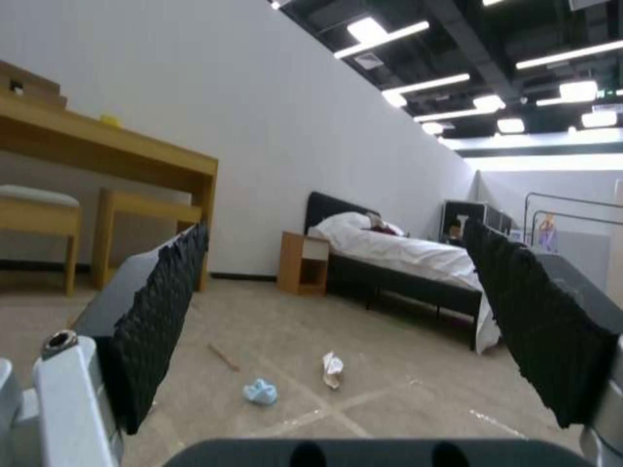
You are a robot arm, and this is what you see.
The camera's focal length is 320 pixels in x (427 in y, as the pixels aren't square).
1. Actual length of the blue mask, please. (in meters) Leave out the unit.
0.119
